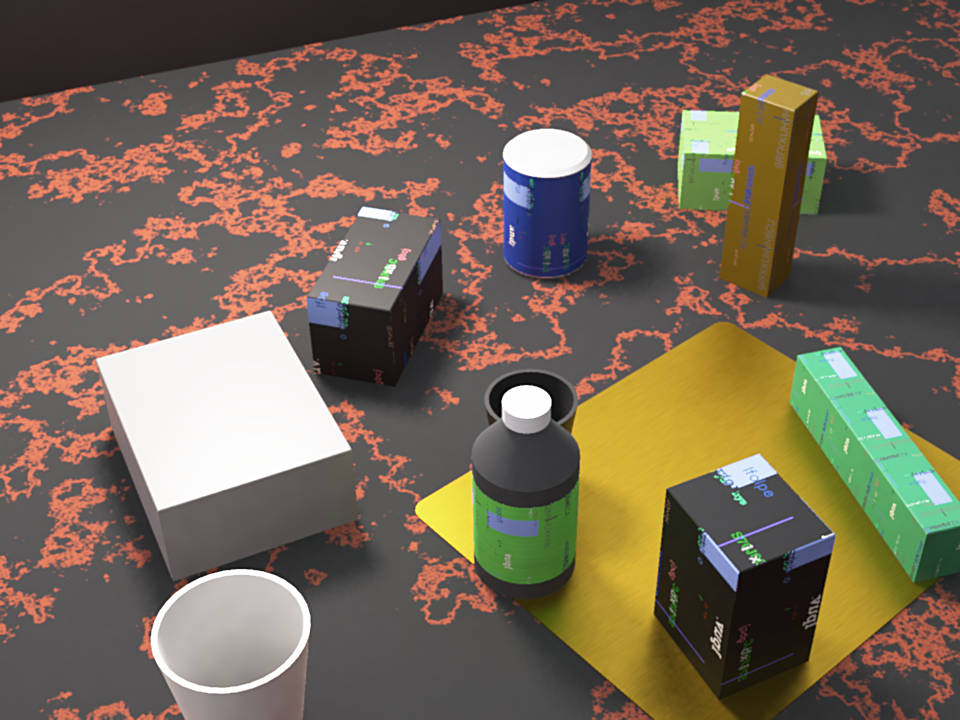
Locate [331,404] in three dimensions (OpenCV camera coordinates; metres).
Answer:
(-0.116, 0.035, 1.099)

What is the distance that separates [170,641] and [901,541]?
1.595ft

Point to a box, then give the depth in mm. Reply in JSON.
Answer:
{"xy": [227, 443], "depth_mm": 964}

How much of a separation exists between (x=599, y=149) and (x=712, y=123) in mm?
130

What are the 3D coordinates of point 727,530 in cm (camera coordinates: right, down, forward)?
(14.5, 10.0, 82.7)

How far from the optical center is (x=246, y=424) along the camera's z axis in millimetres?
979

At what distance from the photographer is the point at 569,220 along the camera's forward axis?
118.6 cm

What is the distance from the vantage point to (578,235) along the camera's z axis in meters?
1.204

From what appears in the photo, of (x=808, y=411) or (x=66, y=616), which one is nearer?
(x=66, y=616)

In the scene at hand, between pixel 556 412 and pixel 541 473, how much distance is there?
0.140m

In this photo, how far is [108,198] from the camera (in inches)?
52.41

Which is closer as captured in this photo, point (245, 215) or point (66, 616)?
point (66, 616)

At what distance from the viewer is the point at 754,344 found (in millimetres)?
1148

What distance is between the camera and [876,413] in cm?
100.9

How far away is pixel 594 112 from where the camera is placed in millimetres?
1447

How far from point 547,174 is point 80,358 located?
40.9cm

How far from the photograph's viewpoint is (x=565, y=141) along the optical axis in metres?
1.189
